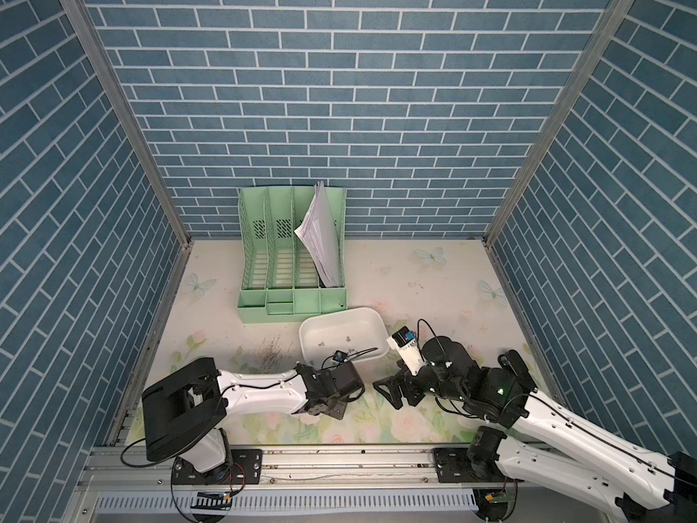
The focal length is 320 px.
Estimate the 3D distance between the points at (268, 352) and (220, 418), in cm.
51.0
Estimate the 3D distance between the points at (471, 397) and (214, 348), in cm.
69.6
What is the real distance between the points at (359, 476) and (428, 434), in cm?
20.1
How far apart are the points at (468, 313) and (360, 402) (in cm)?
46.0
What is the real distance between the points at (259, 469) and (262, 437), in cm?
6.9
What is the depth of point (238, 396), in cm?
47.3
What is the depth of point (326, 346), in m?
0.953
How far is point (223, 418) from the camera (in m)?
0.438
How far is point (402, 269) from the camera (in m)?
1.146
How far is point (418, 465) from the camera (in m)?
0.765
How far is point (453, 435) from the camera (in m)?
0.800
